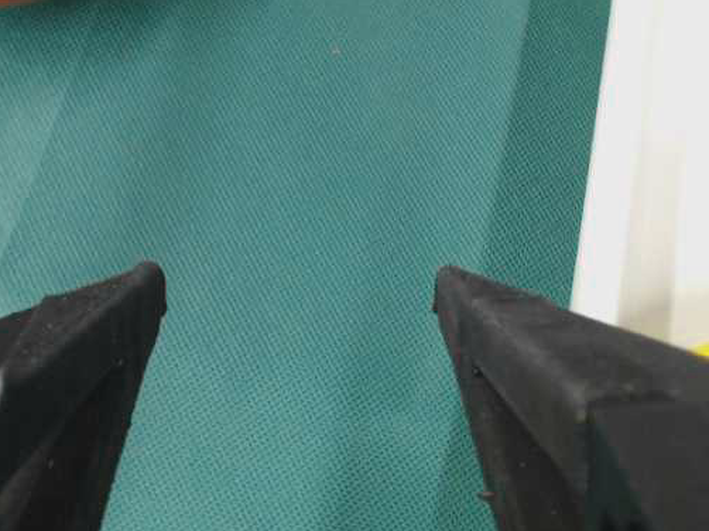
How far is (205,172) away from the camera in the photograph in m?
0.243

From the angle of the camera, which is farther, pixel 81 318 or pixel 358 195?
pixel 358 195

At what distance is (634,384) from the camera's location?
9.7 centimetres

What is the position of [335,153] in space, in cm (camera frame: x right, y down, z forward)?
(-0.5, -3.1, 25.0)

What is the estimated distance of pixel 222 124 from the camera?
24.8 cm

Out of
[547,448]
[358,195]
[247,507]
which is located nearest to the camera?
[547,448]

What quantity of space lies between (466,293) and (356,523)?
10.5 cm

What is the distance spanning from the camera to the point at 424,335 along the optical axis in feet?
0.785

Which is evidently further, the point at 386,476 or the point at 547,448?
the point at 386,476

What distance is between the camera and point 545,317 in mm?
120

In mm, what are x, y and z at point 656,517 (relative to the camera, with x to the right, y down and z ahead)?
(26, 21, 79)

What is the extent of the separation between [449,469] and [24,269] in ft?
0.387

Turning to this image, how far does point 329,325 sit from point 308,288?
0.011 meters

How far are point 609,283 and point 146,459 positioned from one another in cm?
11.5

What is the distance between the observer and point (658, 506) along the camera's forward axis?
7.9 cm

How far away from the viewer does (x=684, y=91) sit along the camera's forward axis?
27.2 cm

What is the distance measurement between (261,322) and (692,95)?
14.3cm

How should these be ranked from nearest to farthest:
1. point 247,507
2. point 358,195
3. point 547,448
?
point 547,448 < point 247,507 < point 358,195

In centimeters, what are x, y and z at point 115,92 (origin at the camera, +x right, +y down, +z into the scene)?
(-6.5, -4.7, 24.6)

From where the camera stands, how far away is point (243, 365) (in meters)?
0.230

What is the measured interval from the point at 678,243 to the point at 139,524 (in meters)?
0.161

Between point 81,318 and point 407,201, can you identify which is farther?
point 407,201

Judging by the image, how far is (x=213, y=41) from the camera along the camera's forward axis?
0.836 feet
